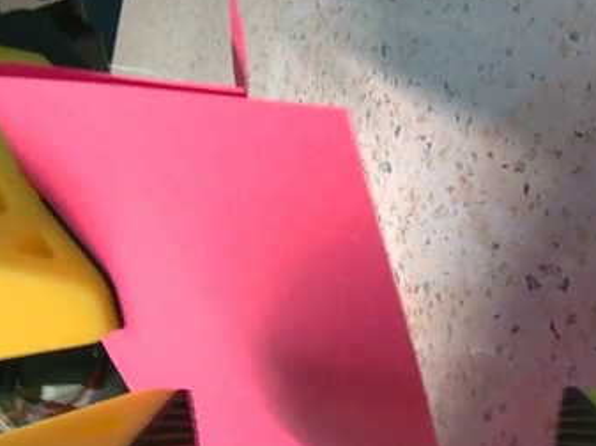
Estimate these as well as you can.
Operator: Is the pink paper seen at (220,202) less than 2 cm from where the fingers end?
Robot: No
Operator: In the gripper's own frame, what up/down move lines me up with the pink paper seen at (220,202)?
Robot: Up by 2.9 cm
